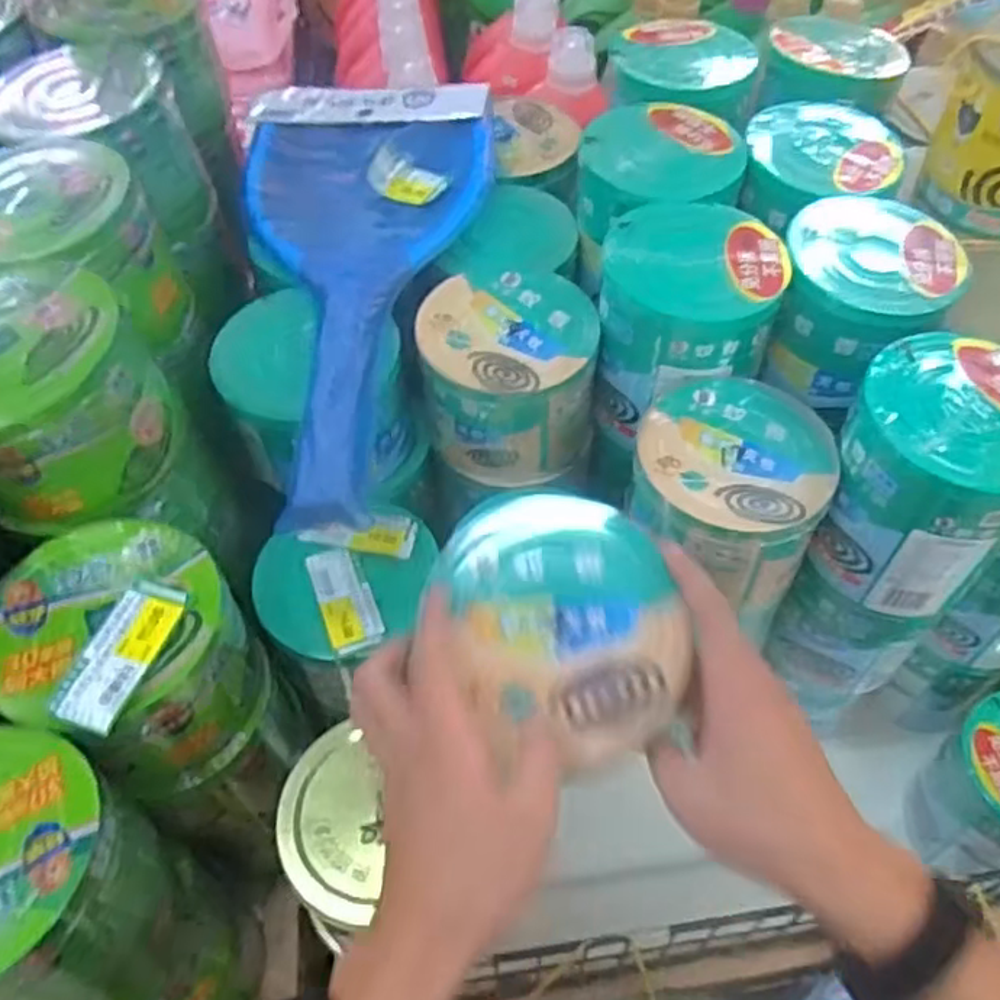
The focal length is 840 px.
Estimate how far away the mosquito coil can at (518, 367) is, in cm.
67.5
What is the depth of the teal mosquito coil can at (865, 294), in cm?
65.1
